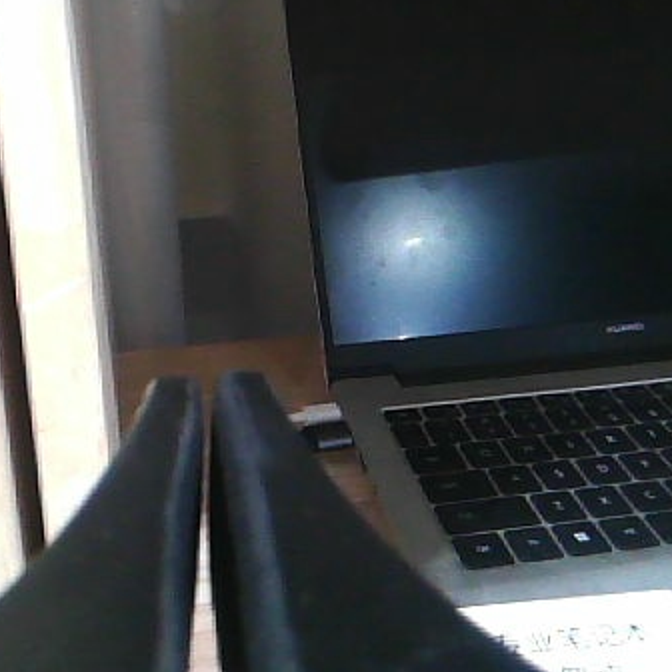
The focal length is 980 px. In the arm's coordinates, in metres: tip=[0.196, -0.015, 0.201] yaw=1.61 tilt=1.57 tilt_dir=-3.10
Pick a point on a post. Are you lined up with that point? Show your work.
Post: pixel (39, 161)
Going straight down, the gripper lands: below the picture
Offset right in the picture ≈ -0.035 m
Offset up in the picture ≈ 0.104 m
Picture right, in the arm's axes = (cos(yaw), sin(yaw)) = (cos(1.61), sin(1.61)) = (-0.039, 0.999)
Picture up, in the arm's axes = (-sin(yaw), cos(yaw)) = (-0.999, -0.039)
Move = offset right * picture right + offset up * picture up = -0.035 * (-0.039, 0.999) + 0.104 * (-0.999, -0.039) = (-0.103, -0.039) m
Target = tip + move = (0.196, -0.015) + (-0.103, -0.039) = (0.093, -0.054) m
Distance to move = sqrt((-0.103)^2 + (-0.039)^2) = 0.110 m
Lined up (within 0.02 m)? 0.110 >= 0.02, so no
